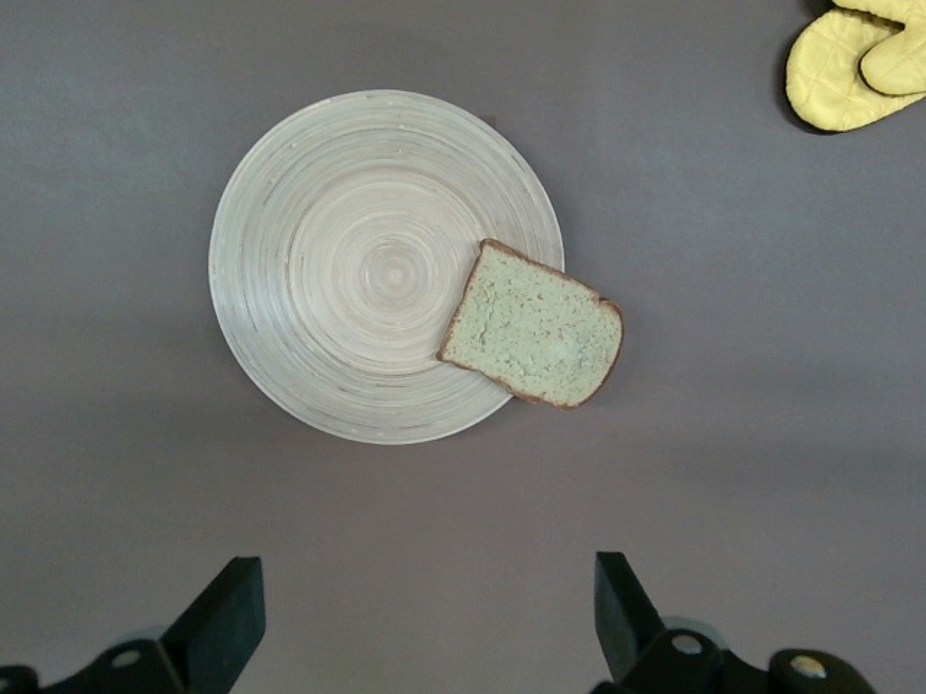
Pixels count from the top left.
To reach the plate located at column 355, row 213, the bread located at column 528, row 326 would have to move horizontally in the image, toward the left.
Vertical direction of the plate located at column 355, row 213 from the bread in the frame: up
